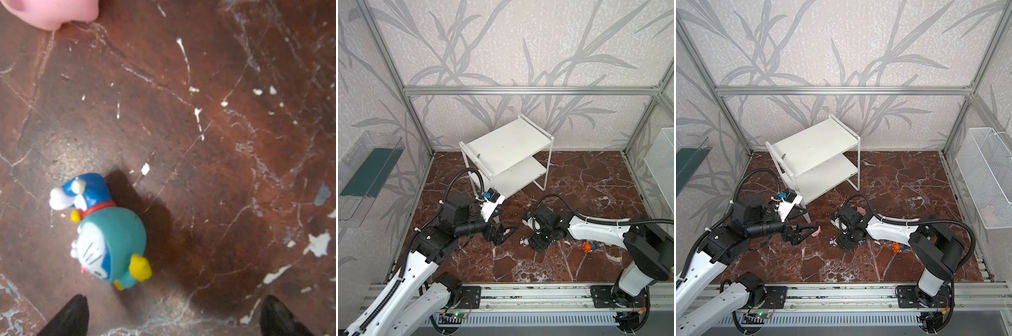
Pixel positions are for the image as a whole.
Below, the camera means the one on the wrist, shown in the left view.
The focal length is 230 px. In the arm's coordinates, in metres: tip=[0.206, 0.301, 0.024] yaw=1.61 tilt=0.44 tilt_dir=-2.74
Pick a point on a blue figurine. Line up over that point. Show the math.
Blue figurine: pixel (107, 231)
Where the gripper would land: (174, 285)
Error right in the image ≈ -0.021 m
Error up in the image ≈ 0.032 m
Image right, in the arm's axes = (cos(yaw), sin(yaw)) = (cos(1.61), sin(1.61)) = (-0.039, 0.999)
Image up, in the arm's axes = (-sin(yaw), cos(yaw)) = (-0.999, -0.039)
Move = error right × image right + error up × image up = -0.021 × (-0.039, 0.999) + 0.032 × (-0.999, -0.039) = (-0.031, -0.022) m
Target = tip + move = (0.206, 0.301) + (-0.031, -0.022) = (0.175, 0.279) m
Distance to move = √((-0.031)² + (-0.022)²) = 0.038 m
Lined up already (within 0.02 m)? 0.038 ≥ 0.02, so no
